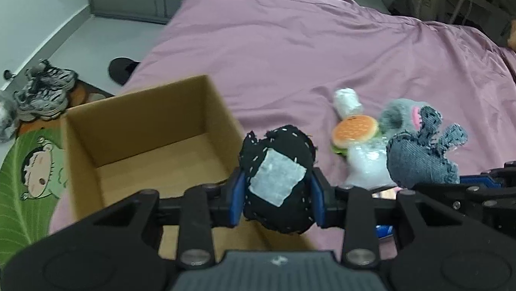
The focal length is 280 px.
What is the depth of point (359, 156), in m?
0.30
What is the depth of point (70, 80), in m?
0.89
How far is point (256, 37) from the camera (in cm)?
48.4
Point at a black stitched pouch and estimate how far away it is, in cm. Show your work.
Position in the image: (278, 177)
Edges: (275, 231), (278, 128)
Apparent span = sqrt((278 - 275)^2 + (231 - 128)^2) = 103 px
Real span ≈ 5.4 cm
Depth = focal length * real span / apparent span = 280 * 5.4 / 103 = 14.7 cm
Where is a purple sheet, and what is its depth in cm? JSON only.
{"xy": [301, 43], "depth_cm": 49.1}
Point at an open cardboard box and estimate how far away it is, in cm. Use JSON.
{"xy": [137, 142], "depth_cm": 28.7}
